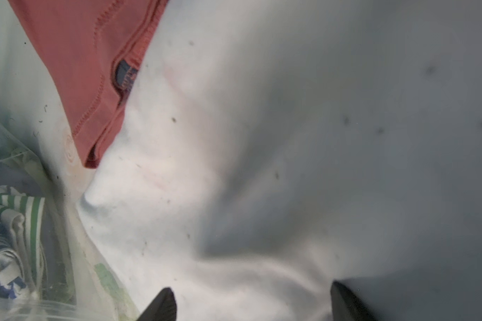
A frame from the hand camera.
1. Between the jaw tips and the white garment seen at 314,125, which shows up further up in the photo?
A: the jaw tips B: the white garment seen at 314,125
B: the white garment seen at 314,125
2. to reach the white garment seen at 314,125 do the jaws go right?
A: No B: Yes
B: Yes
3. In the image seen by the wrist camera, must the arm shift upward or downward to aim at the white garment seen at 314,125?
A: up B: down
A: up
